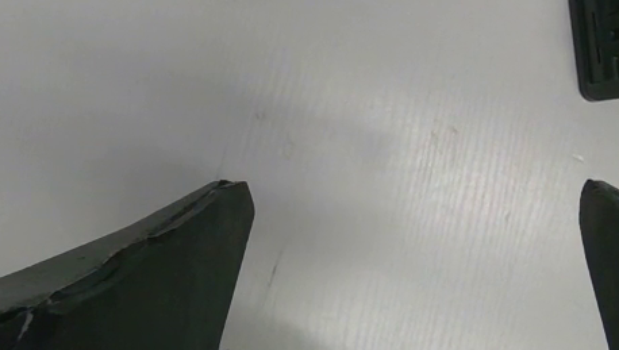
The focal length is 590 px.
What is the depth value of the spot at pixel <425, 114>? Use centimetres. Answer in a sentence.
The spot at pixel <425, 114> appears at a camera distance of 31.2 cm.

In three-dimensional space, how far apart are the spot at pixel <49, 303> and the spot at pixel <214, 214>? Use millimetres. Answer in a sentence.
Measured in 3D, the distance from the spot at pixel <49, 303> to the spot at pixel <214, 214> is 54 mm.

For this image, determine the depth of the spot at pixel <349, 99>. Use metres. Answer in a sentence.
The spot at pixel <349, 99> is at a depth of 0.312 m.

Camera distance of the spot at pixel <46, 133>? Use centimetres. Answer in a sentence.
In camera coordinates, the spot at pixel <46, 133> has a depth of 31.4 cm.

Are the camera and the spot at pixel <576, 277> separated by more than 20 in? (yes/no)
no

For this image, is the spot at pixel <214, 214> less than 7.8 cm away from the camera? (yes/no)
no

